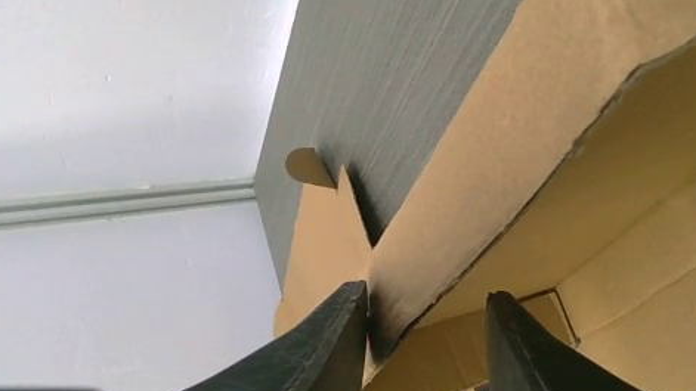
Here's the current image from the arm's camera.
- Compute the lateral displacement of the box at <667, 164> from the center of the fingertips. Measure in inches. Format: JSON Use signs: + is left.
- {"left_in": -3.0}
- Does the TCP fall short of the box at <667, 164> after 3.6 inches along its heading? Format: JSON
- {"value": false}
